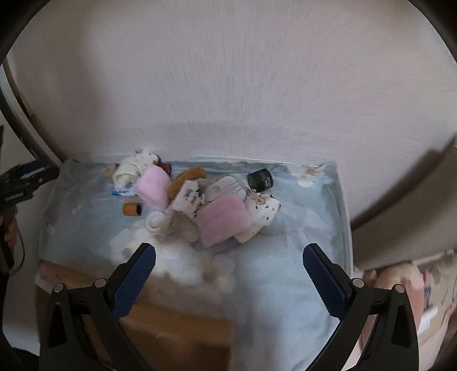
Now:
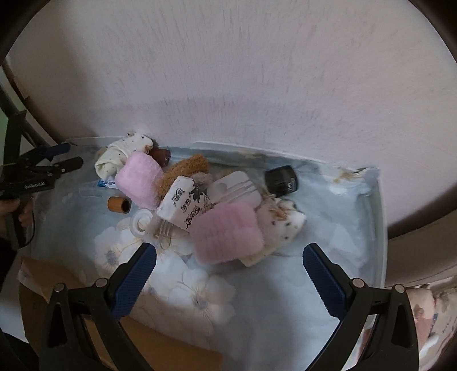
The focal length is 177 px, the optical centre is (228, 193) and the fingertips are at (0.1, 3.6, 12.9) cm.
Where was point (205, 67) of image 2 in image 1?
[203, 102]
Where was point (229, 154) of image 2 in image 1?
[220, 163]
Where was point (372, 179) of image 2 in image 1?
[332, 171]
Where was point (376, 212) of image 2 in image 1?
[338, 196]
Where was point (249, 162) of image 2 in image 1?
[235, 168]
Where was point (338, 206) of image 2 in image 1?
[307, 195]
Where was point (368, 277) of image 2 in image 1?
[339, 246]
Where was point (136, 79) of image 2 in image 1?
[148, 109]
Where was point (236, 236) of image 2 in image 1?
[230, 223]
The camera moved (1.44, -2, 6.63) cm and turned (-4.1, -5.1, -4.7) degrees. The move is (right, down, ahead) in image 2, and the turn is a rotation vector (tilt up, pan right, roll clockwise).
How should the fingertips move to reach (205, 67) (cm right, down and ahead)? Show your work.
Same point in image 1: (203, 102)
Lens distortion: too large to triangulate
Depth ~ 11.3 cm
Right of the camera ~ -1.8 cm
Down from the camera ~ -10.0 cm
Offset = (right, down, depth) - fingertips = (-1.8, -10.0, 11.3) - (0.1, 3.6, 12.9) = (-1.9, -13.6, -1.6) cm
Is that point where the fingertips would close? no
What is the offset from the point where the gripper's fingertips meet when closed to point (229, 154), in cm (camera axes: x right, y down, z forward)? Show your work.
Same point in image 1: (220, 163)
Lens distortion: too large to triangulate
Depth ~ 20.4 cm
Right of the camera = (x - centre x) * depth / focal length = (229 - 228) * 20.4 / 177 = 0.1 cm
Down from the camera = (y - centre y) * depth / focal length = (154 - 193) * 20.4 / 177 = -4.5 cm
Offset = (right, down, depth) - fingertips = (0.1, -4.5, 20.4) - (0.1, 3.6, 12.9) = (0.0, -8.1, 7.5) cm
Is that point where the fingertips would close? no
